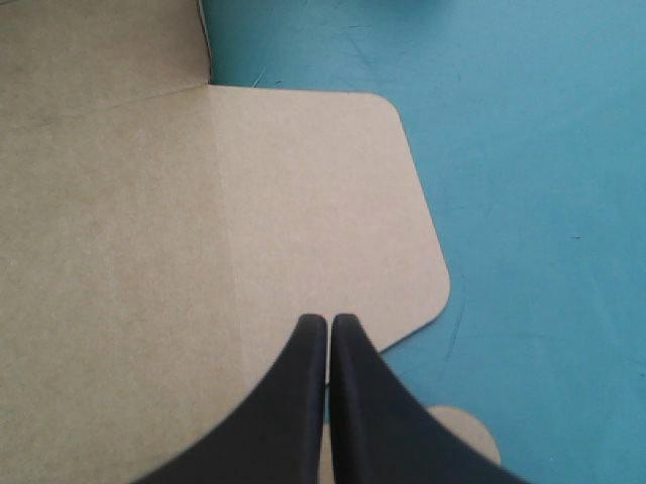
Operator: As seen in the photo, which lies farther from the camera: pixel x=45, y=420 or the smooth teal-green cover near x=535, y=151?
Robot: the smooth teal-green cover near x=535, y=151
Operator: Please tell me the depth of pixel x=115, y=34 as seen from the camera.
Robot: 29.7 centimeters
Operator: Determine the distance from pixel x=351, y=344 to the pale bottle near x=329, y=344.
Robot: This photo doesn't show any pale bottle.
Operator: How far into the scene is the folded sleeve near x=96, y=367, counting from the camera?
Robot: I can't answer that: there isn't a folded sleeve in the photo.
